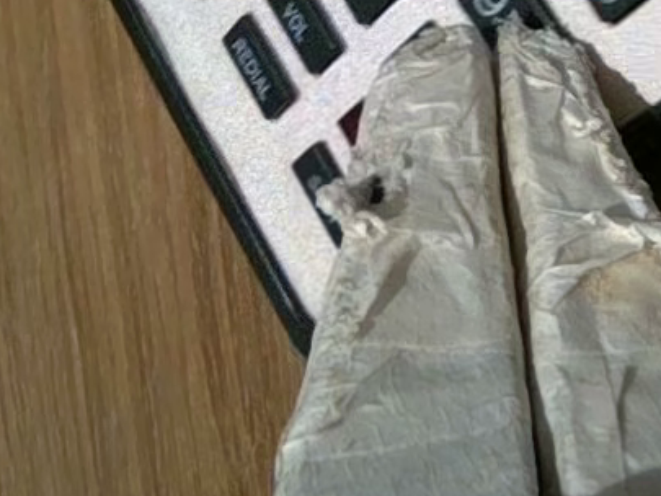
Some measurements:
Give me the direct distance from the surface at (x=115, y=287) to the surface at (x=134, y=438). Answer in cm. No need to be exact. Approximately 3 cm.
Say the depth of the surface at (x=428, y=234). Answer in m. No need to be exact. About 0.09 m.
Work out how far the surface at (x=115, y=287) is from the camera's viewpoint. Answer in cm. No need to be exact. Looks like 24 cm.
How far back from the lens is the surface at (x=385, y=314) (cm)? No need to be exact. Somewhere near 8 cm.
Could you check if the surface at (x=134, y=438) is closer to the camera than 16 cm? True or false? false
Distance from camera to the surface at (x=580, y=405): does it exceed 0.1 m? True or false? false
